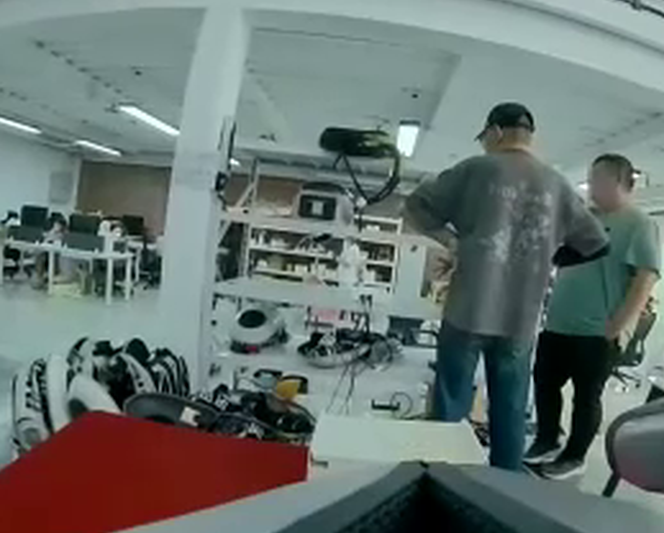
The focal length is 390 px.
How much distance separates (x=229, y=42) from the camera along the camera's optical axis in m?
2.105

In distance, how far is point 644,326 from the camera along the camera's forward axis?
3857 mm

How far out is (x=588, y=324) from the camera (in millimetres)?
1473

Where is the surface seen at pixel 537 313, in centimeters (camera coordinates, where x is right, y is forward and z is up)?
(72.5, 124.4, -17.2)

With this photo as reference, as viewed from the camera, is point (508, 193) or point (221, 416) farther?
point (221, 416)

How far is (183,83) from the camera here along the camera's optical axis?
391.8 centimetres

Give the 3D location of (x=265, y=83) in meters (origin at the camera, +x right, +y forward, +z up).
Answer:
(-0.736, 3.884, 1.886)

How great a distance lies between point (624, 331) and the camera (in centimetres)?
137.3

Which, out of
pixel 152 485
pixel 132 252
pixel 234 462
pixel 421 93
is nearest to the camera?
pixel 152 485

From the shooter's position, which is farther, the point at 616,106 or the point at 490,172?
the point at 616,106

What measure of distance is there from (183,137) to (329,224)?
3.227 ft

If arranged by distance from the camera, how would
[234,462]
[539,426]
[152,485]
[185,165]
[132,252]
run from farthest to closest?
1. [132,252]
2. [185,165]
3. [539,426]
4. [234,462]
5. [152,485]

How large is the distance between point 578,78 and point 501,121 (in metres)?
1.311

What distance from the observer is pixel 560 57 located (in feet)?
6.154

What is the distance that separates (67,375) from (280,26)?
2236mm

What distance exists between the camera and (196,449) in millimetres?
595

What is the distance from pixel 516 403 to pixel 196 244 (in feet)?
6.013

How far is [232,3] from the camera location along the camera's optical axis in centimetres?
207.9

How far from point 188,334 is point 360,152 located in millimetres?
1423

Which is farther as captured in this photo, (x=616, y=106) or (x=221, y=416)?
(x=616, y=106)

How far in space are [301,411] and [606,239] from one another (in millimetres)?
1765

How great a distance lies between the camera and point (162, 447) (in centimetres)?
58.8

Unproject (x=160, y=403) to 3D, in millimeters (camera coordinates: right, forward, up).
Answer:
(-835, 1788, -641)
